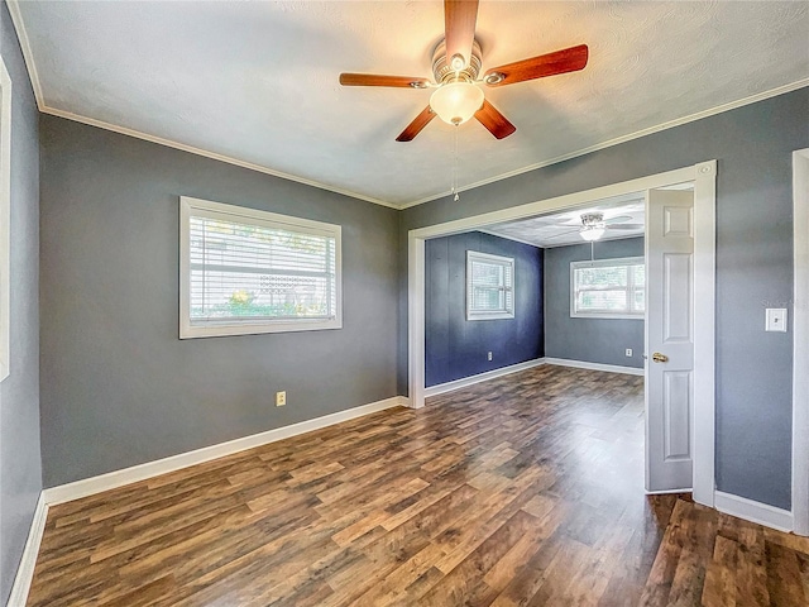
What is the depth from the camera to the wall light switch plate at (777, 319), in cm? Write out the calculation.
Opposite edges: (776, 308), (776, 332)
Real size across the view ≈ 14.2 cm
Size in the image = 332 - 308 = 24 px
Focal length ≈ 340 px
Depth = focal length · real size / size in the image = 340 · 14.2 / 24 = 201.2 cm
